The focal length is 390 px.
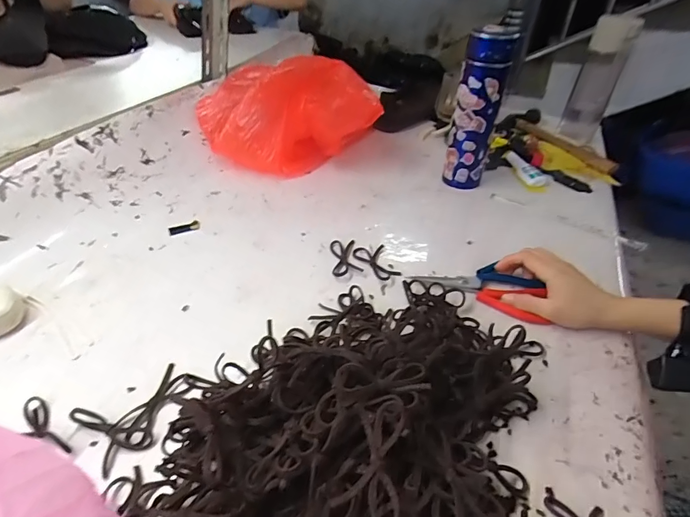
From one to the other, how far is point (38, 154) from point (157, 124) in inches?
7.36

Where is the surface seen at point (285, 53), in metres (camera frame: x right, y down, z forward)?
(-0.148, -0.509, 0.977)

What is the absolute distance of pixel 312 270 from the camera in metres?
0.494

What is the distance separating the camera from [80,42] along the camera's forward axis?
0.807 m

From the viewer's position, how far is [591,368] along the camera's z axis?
1.272 ft

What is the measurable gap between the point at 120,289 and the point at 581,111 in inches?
33.16

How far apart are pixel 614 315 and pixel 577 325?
0.115 ft

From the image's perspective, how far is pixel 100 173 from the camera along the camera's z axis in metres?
0.571

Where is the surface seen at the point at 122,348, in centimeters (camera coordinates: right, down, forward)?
(-22.5, 9.1, 39.8)

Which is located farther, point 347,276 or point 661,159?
point 661,159

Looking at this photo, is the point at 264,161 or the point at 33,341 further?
the point at 264,161

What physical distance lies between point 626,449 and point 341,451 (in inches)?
9.70

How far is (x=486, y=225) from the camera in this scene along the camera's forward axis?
57.6 cm

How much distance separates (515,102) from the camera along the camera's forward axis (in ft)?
5.387

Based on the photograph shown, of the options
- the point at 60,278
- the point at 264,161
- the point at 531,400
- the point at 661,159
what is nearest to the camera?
the point at 531,400

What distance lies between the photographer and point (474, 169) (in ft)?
2.010

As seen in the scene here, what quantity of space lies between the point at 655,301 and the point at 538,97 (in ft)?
5.091

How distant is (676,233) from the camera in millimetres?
1455

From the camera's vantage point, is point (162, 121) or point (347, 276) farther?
point (162, 121)

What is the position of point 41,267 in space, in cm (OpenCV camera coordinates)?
(-36.7, 1.1, 47.7)

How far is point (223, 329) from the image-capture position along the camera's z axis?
41.2cm

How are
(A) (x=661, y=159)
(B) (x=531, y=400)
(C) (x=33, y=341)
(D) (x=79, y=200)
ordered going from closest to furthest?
(B) (x=531, y=400) < (C) (x=33, y=341) < (D) (x=79, y=200) < (A) (x=661, y=159)

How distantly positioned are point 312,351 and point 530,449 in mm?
200
